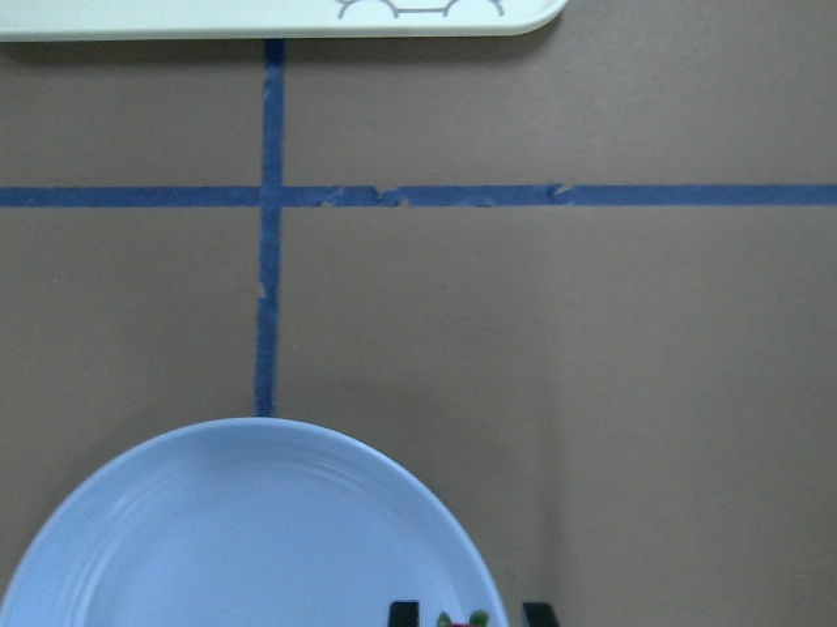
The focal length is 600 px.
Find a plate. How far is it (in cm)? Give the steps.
Position in the image: (249, 536)
Edges: (47, 522), (457, 522)
Apparent size = 457 - 47 = 410 px
Actual size ≈ 16.2 cm
Depth = focal length * actual size / apparent size = 600 * 16.2 / 410 = 23.7 cm
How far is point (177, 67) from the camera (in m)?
0.288
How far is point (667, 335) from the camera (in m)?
0.265
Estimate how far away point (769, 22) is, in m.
0.282
